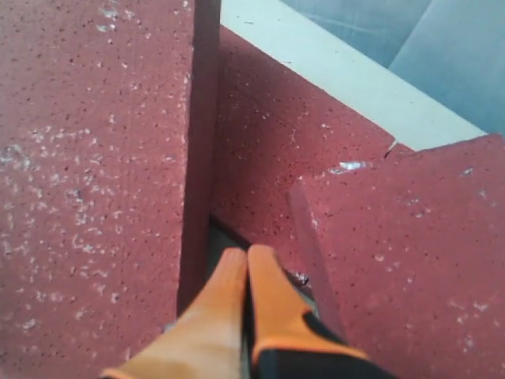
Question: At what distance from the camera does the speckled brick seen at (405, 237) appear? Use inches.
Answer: 8 inches

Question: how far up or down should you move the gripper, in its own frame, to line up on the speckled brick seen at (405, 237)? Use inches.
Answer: 1 inch down

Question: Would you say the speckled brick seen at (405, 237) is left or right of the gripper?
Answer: Right

